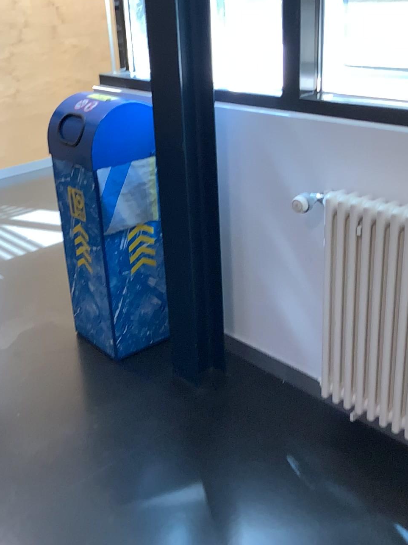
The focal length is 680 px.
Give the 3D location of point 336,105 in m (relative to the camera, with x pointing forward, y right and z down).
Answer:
(2.19, 0.43, -0.54)

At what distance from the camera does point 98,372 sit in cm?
285

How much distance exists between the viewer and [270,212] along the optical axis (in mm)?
2501

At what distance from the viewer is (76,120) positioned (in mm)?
2568

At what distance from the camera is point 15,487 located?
7.29ft

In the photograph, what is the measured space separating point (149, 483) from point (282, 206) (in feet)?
3.45

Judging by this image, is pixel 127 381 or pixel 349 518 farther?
pixel 127 381

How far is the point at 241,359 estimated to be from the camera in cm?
287

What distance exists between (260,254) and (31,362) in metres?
1.12

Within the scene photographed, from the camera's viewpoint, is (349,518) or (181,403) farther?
(181,403)

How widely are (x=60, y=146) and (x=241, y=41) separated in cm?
81

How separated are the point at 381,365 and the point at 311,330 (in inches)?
14.1

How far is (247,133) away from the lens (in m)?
2.47

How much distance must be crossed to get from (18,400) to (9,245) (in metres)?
1.84

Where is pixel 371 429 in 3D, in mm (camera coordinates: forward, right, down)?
(2398, 580, 542)

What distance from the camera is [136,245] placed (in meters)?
2.81

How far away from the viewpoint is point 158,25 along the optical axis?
7.30 ft

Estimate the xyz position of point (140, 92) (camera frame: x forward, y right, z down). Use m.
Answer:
(2.89, -0.28, -0.78)

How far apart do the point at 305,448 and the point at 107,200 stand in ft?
3.85

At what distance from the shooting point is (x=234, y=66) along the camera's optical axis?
237cm
